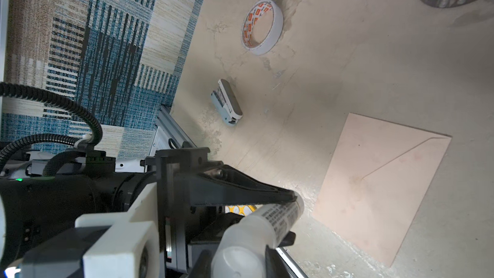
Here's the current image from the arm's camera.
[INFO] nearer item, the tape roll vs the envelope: envelope
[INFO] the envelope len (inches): 6.4
